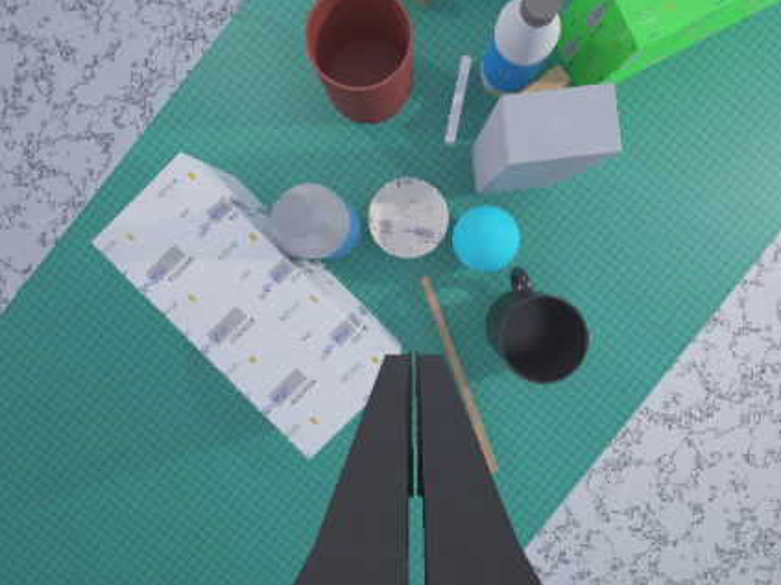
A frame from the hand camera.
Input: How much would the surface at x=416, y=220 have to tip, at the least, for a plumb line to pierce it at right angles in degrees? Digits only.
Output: 0
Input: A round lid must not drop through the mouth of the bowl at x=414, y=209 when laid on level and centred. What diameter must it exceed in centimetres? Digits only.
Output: 7.9
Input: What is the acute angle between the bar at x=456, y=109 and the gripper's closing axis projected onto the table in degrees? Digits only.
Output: 78
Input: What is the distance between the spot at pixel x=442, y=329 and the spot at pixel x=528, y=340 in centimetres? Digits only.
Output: 9.6
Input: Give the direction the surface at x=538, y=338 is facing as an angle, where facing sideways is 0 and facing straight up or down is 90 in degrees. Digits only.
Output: 90
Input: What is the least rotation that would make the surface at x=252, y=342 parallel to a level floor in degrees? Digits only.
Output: 0
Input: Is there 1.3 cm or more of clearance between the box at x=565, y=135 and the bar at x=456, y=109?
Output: yes
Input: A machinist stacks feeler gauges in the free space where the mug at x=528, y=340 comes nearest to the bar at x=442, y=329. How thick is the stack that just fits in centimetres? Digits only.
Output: 3.8
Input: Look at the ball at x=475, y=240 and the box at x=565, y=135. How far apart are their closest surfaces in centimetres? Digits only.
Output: 1.6
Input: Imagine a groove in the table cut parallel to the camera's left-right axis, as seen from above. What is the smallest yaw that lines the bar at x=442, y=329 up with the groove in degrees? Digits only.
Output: 70
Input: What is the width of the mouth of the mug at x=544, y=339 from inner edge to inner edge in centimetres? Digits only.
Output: 7.8
